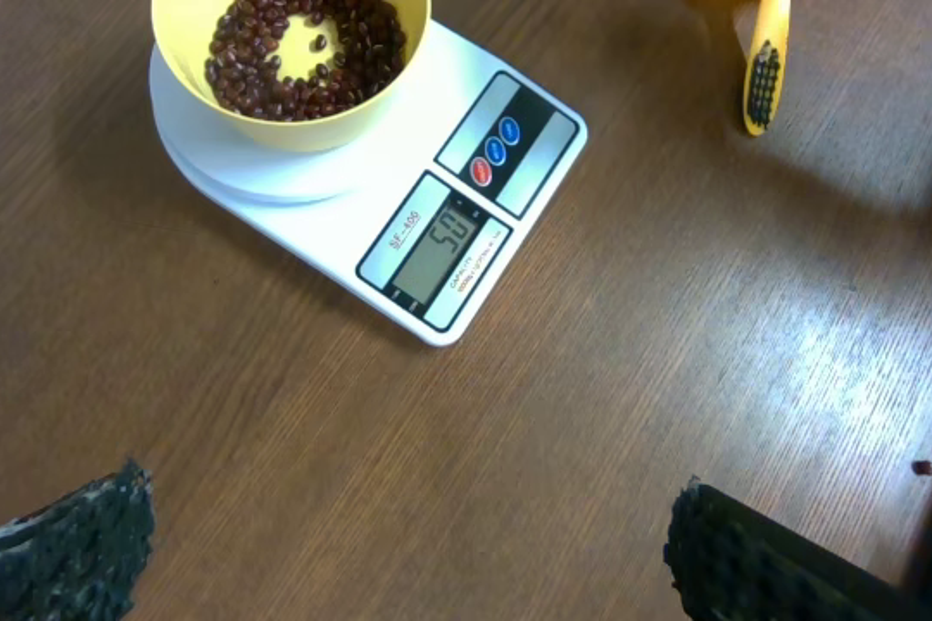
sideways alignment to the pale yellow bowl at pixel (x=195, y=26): 11 cm to the left
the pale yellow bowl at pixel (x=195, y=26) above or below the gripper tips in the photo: above
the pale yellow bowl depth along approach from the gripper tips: 22 cm
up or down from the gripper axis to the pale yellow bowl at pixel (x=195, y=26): up
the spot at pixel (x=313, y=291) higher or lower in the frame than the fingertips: higher
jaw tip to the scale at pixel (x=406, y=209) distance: 21 cm
